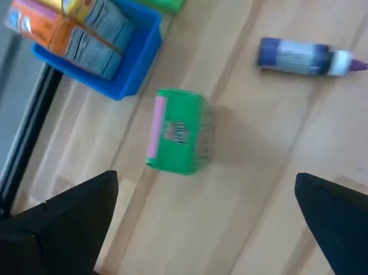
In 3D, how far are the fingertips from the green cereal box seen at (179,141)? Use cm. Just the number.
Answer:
11.0
